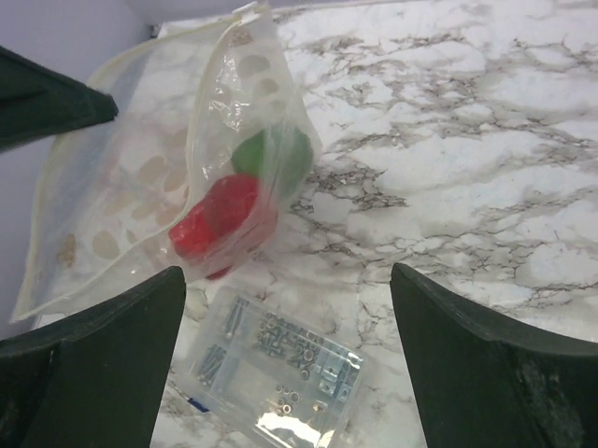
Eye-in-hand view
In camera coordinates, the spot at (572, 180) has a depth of 39.9 centimeters.
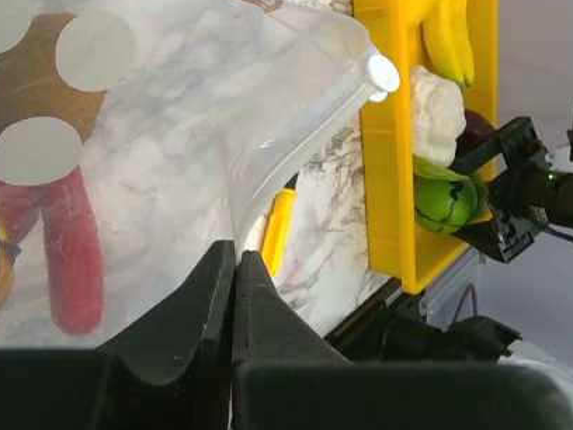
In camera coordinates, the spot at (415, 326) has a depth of 68.0 centimeters.
